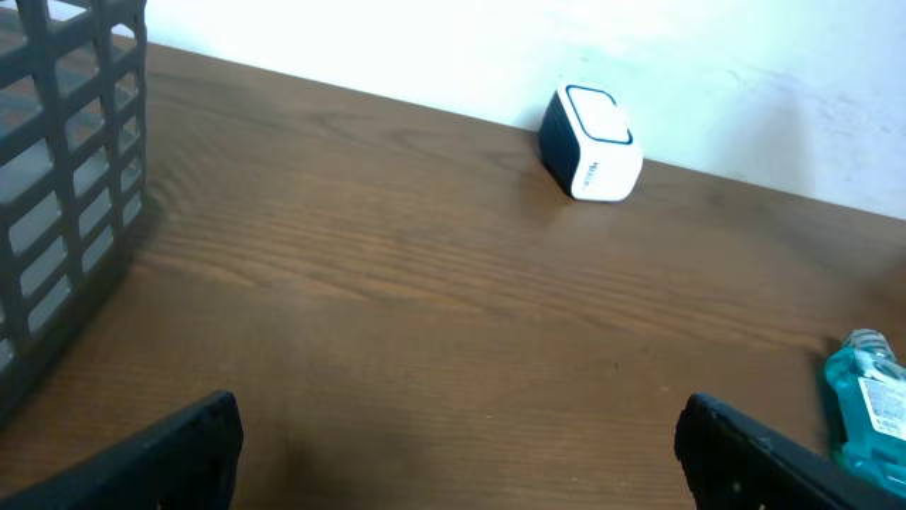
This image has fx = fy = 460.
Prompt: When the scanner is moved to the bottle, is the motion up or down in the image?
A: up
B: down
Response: B

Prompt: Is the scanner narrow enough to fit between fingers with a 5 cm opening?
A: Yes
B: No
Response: B

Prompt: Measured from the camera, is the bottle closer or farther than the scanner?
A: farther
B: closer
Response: B

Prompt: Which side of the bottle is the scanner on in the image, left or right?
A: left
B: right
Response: A

